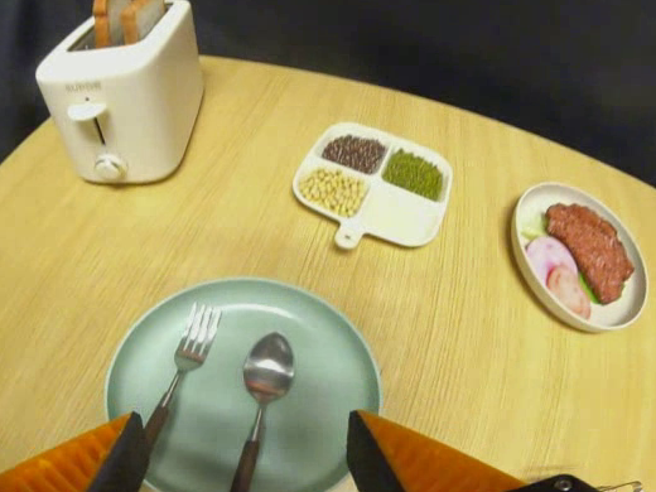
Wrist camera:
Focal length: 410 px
How far away does the surface at 259,145 sit from the point where this was shot in cm? Number only. Answer: 49.5
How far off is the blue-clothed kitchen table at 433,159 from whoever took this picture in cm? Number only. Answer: Blue-clothed kitchen table not found.
Locate the divided tray with one point. Answer: 374,183
Ranking the wooden table at 24,288 and the surface at 290,480 by distance from the camera, which comes out farther? Answer: wooden table at 24,288
Is there a spoon in view? (yes/no) Answer: Yes.
Answer this for the image: the surface at 14,206 closer to the camera than the surface at 377,476? (yes/no) Answer: No.
Where in the image do you see a green plate, and how far from the camera (in cm)? Answer: 312,356, 32.6 centimetres
